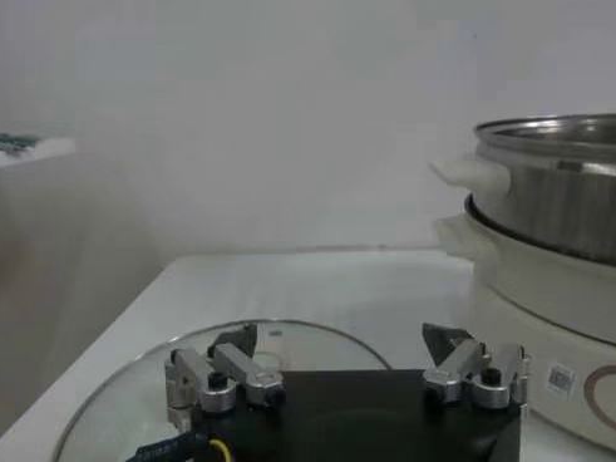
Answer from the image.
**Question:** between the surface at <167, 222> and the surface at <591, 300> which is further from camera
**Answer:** The surface at <167, 222>.

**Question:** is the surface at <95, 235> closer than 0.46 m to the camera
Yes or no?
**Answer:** No.

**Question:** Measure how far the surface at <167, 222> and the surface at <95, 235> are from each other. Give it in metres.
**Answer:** Approximately 0.131 m.

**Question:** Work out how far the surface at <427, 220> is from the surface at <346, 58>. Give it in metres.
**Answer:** Approximately 0.280 m.

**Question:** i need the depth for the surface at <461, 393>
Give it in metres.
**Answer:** Approximately 0.156 m.

